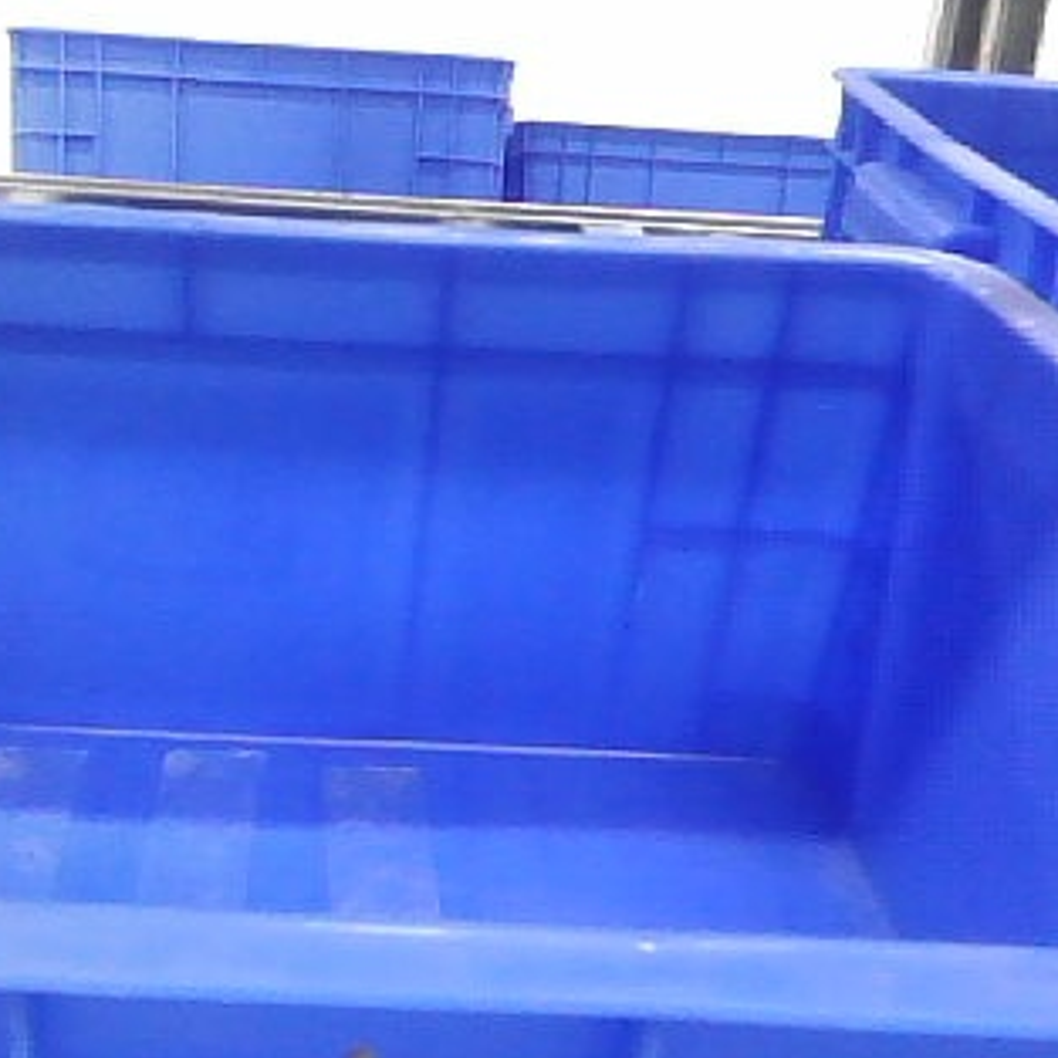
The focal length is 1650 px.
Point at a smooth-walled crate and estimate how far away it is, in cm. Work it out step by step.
Position in the image: (109, 106)
Endpoints: (14, 99), (509, 132)
Apparent size = √((509 - 14)² + (132 - 99)²) = 496 px
Physical size ≈ 34.7 cm
Depth = focal length · physical size / apparent size = 1650 · 34.7 / 496 = 115.4 cm
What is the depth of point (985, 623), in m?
0.393
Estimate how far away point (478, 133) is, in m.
1.161
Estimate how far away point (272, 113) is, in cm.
116.0
